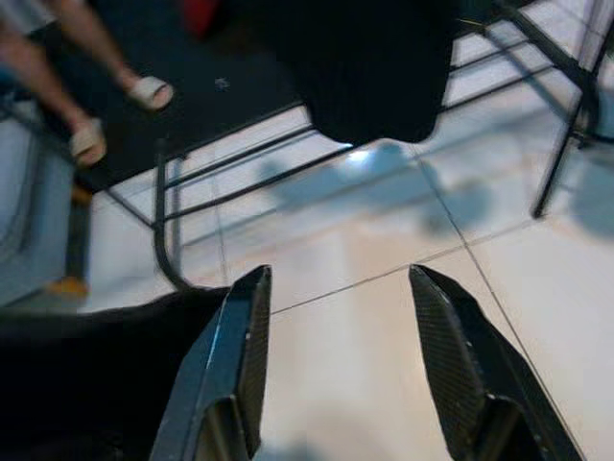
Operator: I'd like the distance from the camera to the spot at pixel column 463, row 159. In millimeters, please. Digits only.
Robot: 865
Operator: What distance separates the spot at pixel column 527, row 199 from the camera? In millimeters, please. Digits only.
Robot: 767
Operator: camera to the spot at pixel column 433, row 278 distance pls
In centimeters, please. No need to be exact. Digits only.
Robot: 10
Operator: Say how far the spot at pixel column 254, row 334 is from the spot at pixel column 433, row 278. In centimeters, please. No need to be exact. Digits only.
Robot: 5
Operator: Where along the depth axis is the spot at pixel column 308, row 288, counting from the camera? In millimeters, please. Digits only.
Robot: 829
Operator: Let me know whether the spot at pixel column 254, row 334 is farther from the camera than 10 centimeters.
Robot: No.
